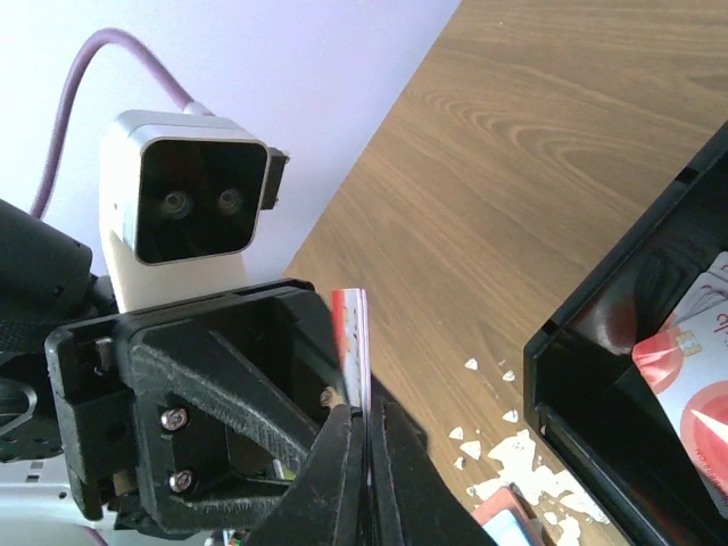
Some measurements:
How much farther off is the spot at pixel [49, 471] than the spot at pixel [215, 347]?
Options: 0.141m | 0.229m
0.229m
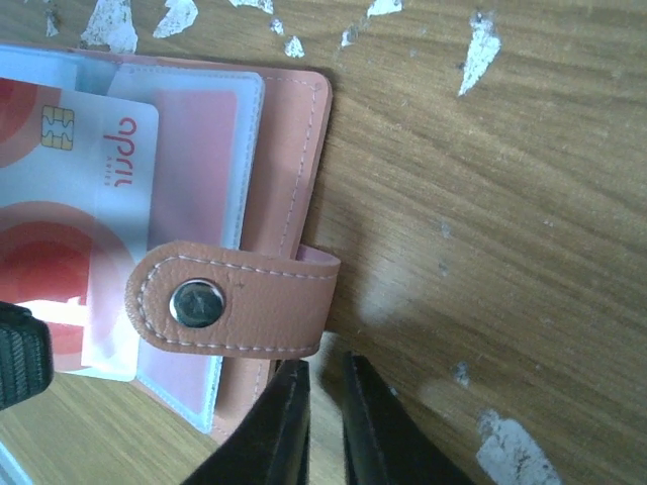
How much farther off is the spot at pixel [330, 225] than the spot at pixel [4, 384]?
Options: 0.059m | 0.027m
0.027m
